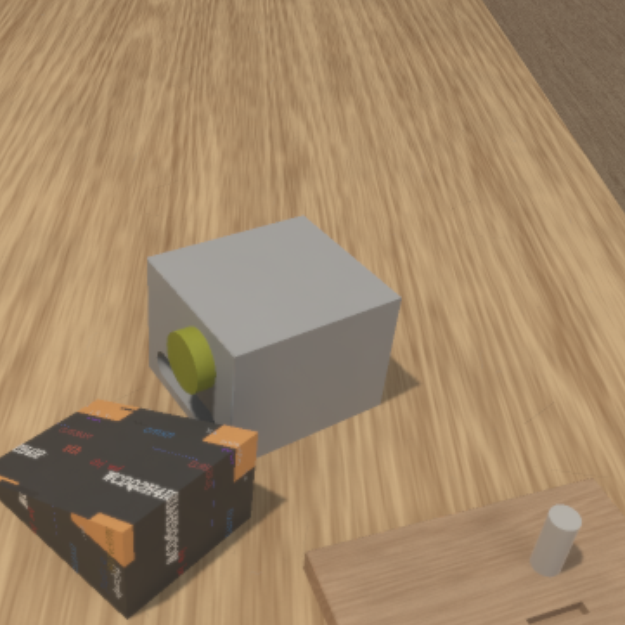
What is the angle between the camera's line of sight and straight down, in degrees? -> 53°
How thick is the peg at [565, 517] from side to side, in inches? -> 0.4 inches
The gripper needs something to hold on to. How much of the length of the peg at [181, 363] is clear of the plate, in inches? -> 0.3 inches
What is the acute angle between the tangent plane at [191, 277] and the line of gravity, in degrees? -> 90°
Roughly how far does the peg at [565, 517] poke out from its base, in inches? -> 0.9 inches
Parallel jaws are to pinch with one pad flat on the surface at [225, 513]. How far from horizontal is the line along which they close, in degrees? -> 0°
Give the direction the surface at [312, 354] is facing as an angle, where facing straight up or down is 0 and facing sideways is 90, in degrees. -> 90°
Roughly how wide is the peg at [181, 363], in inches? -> 0.9 inches
